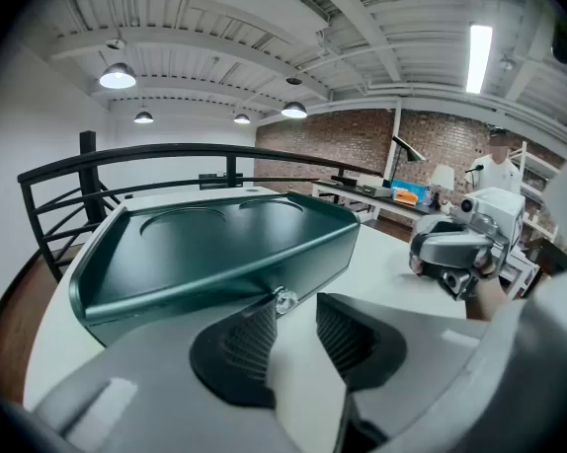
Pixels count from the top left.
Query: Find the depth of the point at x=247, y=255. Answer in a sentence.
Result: The point at x=247, y=255 is at a depth of 9.7 cm.
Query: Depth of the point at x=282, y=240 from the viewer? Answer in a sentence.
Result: The range from the camera to the point at x=282, y=240 is 11.9 cm.
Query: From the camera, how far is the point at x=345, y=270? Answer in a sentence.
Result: Looking through the camera, the point at x=345, y=270 is about 18.7 cm away.
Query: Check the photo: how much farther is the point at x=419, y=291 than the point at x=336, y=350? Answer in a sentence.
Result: Relative to the point at x=336, y=350, the point at x=419, y=291 is further back by 8.0 cm.
